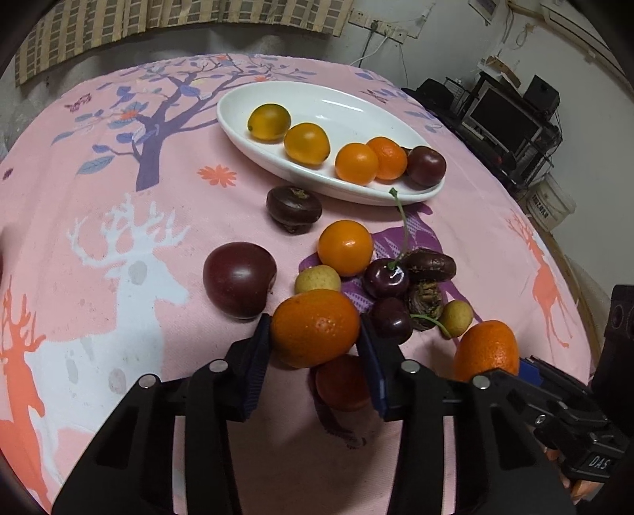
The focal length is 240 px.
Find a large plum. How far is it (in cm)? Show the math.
Position in the image: (238, 279)
Edge pixels: (224, 313), (250, 242)
Size in pixels = √((250 − 224)² + (313 − 242)²) = 76 px
True size ≈ 3.7 cm
Depth = focal length × true size / size in pixels = 240 × 3.7 / 76 = 11.7 cm
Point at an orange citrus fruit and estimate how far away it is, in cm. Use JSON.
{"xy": [317, 337], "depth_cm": 9.6}
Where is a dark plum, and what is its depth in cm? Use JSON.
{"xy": [426, 166], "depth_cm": 20.3}
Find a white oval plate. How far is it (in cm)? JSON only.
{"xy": [357, 111], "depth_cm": 30.6}
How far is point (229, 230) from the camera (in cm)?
15.3
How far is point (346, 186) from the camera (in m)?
0.16
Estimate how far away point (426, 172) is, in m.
0.20
